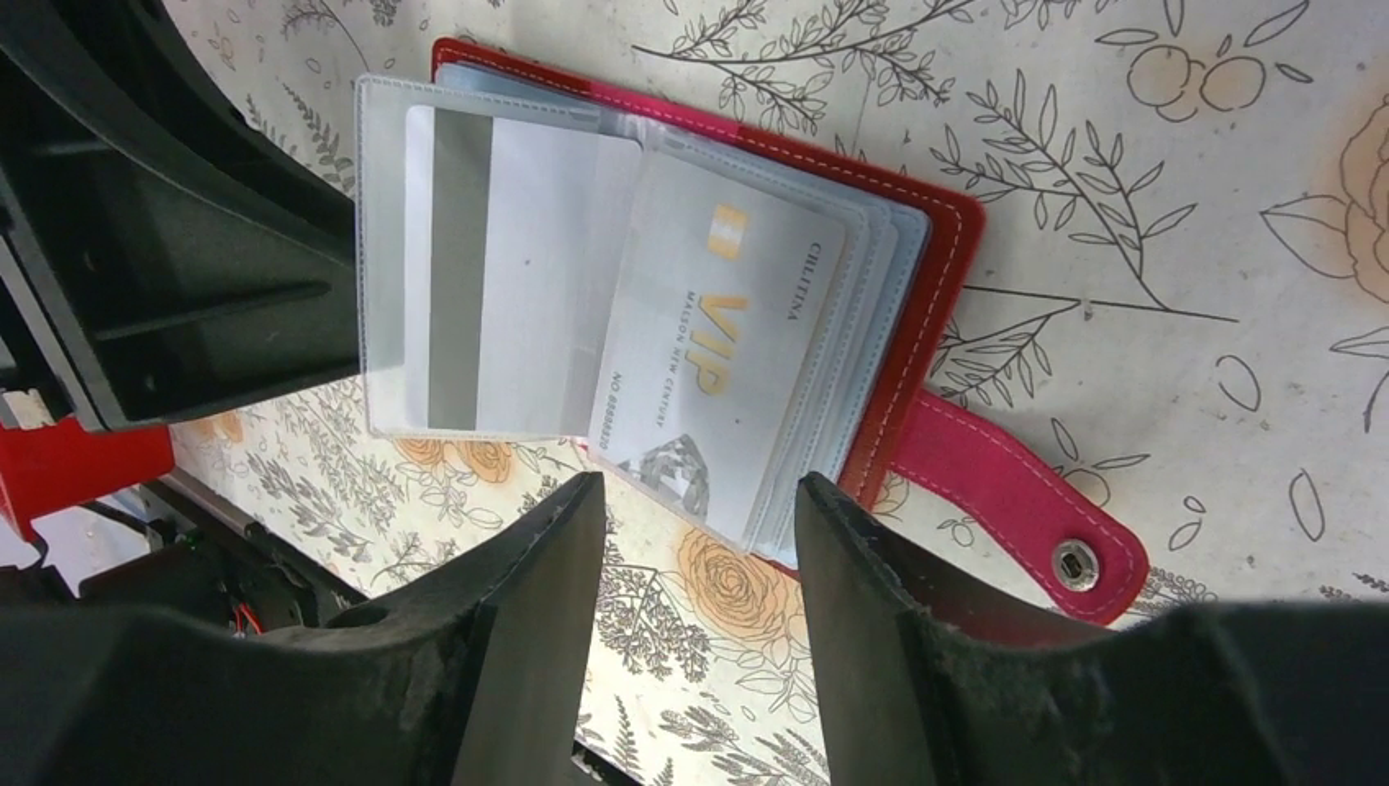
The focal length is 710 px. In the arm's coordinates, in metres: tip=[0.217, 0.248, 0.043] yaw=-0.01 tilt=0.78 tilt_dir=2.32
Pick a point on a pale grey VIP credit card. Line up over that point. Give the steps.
Pale grey VIP credit card: pixel (731, 257)
Going straight down, the gripper lands at: (762, 446)
Offset right in the picture: about -0.009 m
Offset up in the picture: about 0.044 m
Picture right, in the arm's axes = (cos(yaw), sin(yaw)) = (cos(-0.01), sin(-0.01)) = (1.000, -0.010)
Picture up, in the arm's axes = (-sin(yaw), cos(yaw)) = (0.010, 1.000)
Move = offset right * picture right + offset up * picture up = -0.009 * (1.000, -0.010) + 0.044 * (0.010, 1.000) = (-0.009, 0.044) m
New position = tip + move = (0.217, 0.248) + (-0.009, 0.044) = (0.208, 0.292) m
Length of the move = sqrt((-0.009)^2 + 0.044^2) = 0.045 m
Lined up before moving (within 0.02 m)? 0.045 >= 0.02, so no
